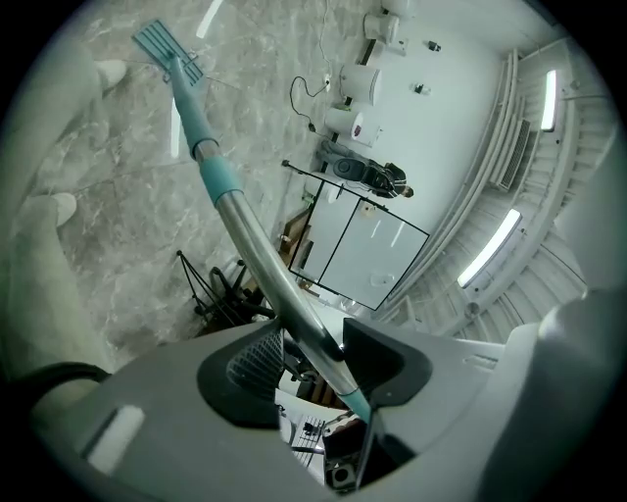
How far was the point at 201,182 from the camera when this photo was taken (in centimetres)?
64.7

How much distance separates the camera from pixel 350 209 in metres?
2.816

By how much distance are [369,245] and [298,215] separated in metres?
1.482

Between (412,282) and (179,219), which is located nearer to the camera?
(179,219)

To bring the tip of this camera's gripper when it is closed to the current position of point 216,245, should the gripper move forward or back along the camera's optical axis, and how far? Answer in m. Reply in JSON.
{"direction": "forward", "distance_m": 0.883}

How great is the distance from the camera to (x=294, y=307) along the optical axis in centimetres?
8.9

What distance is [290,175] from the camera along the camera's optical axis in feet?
5.223

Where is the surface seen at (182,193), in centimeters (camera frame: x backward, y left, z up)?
(-57.0, 64.3, 27.6)

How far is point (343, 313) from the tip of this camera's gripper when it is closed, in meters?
4.116

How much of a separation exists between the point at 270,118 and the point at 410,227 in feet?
5.458

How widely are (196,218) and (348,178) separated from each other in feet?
6.064

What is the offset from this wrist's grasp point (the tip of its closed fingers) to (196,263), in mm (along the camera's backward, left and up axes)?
(-753, 804, -44)

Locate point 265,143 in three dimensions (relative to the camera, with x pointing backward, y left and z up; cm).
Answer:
(-94.2, 35.3, 79.1)

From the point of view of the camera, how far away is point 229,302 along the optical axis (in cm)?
124.7

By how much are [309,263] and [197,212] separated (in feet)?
10.379

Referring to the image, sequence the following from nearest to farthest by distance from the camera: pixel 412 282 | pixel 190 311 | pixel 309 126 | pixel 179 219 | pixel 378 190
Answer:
pixel 179 219 < pixel 190 311 < pixel 309 126 < pixel 378 190 < pixel 412 282

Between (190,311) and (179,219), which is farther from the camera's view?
(190,311)

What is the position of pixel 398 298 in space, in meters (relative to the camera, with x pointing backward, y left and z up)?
(-2.869, -1.869, -1.077)

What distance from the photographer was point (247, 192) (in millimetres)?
1065

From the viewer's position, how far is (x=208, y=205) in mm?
766

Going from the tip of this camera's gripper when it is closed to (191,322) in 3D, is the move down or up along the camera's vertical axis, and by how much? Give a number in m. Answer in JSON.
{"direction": "down", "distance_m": 0.579}

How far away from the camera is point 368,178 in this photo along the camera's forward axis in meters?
1.839

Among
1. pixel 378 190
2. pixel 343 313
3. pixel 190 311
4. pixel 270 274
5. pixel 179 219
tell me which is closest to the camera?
pixel 270 274

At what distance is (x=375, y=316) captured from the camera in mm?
3346

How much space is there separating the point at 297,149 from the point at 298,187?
61.7cm

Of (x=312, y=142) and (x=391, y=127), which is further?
(x=391, y=127)

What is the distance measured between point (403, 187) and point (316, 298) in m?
3.311
